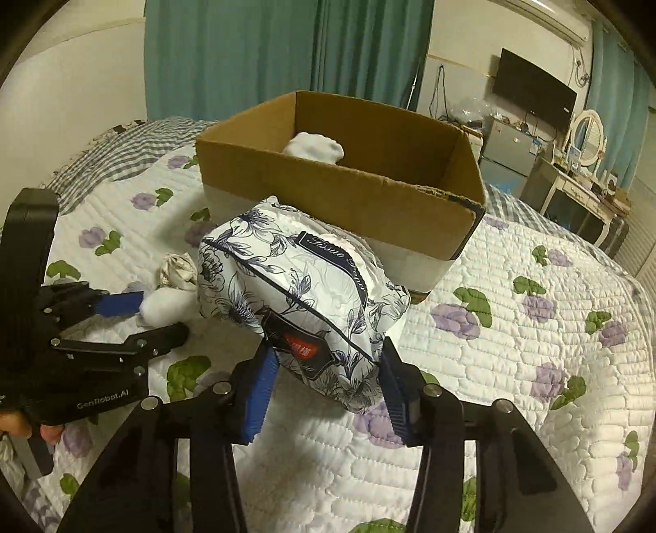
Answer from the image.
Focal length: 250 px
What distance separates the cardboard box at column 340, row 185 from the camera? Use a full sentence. The range from the camera to the cardboard box at column 340, row 185 is 14.0 cm.
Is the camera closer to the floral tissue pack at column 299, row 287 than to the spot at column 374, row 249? Yes.
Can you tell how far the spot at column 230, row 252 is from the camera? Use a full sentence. The spot at column 230, row 252 has a depth from the camera of 9.6 cm.
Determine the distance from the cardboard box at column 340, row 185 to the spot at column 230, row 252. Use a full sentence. The estimated distance from the spot at column 230, row 252 to the cardboard box at column 340, row 185 is 7.8 cm.
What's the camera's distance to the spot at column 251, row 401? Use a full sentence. The distance from the camera to the spot at column 251, row 401 comes out to 7.3 cm.
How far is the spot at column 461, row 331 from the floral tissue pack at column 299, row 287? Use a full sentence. The actual distance between the spot at column 461, row 331 and the floral tissue pack at column 299, row 287 is close to 15.9 cm.
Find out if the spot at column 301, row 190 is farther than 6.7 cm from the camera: Yes.
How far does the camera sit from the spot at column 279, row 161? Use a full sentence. Looking through the camera, the spot at column 279, row 161 is about 14.1 cm away.
